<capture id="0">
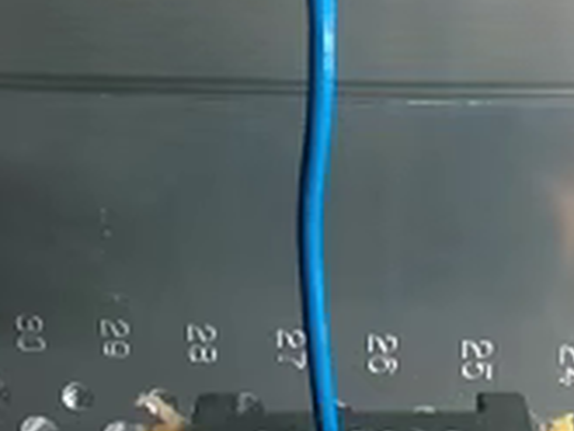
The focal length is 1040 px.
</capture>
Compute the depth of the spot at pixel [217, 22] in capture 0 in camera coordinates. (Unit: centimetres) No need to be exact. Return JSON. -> {"result_cm": 21}
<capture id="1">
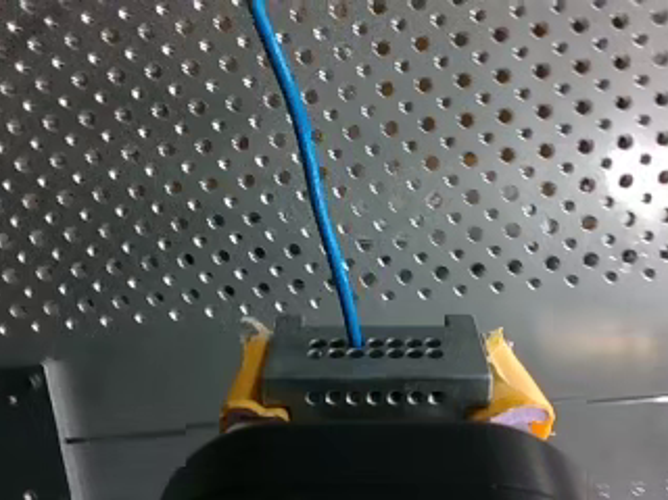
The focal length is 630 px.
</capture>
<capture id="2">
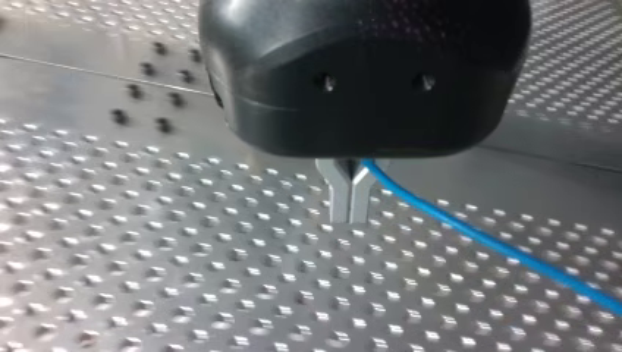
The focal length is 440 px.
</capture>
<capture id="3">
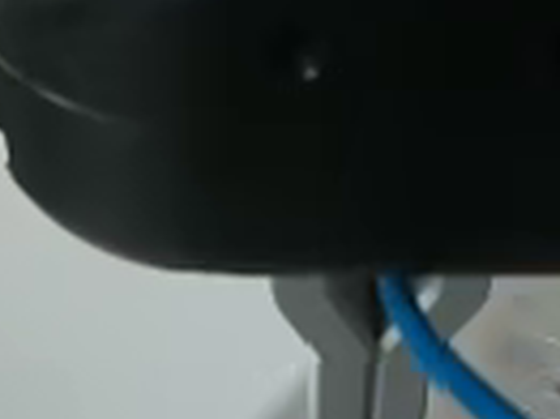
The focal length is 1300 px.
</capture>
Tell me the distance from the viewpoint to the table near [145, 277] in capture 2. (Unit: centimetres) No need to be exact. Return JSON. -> {"result_cm": 24}
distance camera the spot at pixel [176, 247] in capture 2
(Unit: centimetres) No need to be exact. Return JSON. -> {"result_cm": 25}
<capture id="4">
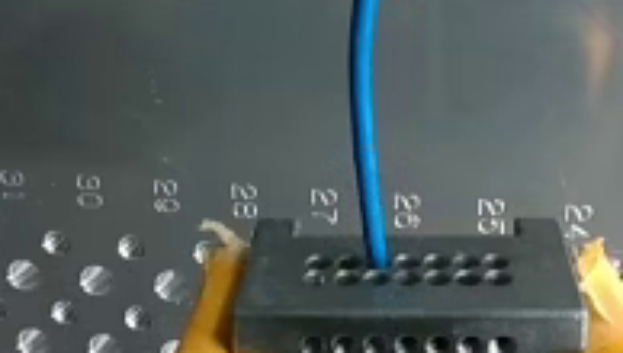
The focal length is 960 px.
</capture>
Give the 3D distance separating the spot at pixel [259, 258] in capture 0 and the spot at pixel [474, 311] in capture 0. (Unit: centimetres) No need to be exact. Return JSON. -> {"result_cm": 5}
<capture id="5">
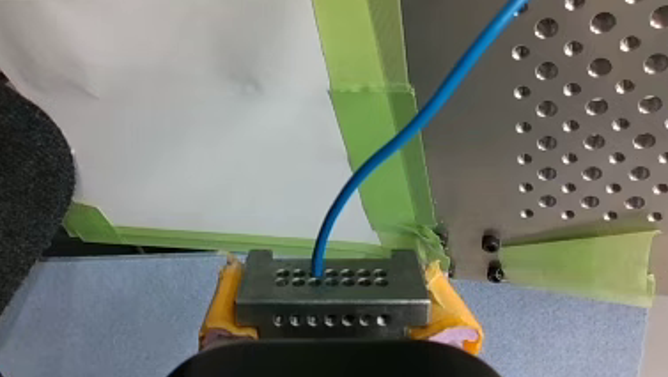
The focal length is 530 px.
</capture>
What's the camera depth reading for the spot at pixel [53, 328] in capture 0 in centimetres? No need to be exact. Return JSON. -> {"result_cm": 24}
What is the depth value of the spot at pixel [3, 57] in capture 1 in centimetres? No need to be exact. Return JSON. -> {"result_cm": 35}
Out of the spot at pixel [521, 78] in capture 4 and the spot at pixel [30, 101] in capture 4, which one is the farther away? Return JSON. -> {"result": "spot at pixel [30, 101] in capture 4"}
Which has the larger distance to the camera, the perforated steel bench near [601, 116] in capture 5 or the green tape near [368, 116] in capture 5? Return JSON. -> {"result": "green tape"}
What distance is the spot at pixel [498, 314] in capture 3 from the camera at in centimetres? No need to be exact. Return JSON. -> {"result_cm": 33}
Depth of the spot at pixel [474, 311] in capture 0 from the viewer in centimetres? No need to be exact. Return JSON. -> {"result_cm": 21}
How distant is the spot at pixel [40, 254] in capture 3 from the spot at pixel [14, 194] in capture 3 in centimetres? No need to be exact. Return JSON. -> {"result_cm": 7}
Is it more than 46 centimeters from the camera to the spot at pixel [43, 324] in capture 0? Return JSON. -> {"result": false}
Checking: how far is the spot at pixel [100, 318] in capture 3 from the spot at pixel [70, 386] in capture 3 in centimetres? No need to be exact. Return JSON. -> {"result_cm": 11}
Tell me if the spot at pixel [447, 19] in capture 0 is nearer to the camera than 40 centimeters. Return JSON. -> {"result": true}
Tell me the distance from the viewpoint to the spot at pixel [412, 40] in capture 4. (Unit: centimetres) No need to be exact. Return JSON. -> {"result_cm": 21}
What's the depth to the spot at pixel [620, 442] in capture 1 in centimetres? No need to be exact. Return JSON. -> {"result_cm": 35}
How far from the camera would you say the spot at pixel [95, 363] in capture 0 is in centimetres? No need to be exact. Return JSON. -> {"result_cm": 24}
